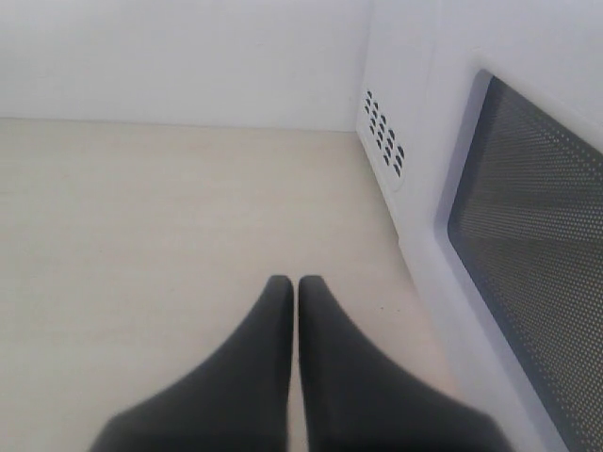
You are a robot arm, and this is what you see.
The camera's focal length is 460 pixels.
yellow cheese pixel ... No yellow cheese in this image.
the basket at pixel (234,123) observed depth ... No basket in this image.
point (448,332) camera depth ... 14 in.
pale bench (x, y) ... (142,236)
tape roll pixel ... No tape roll in this image.
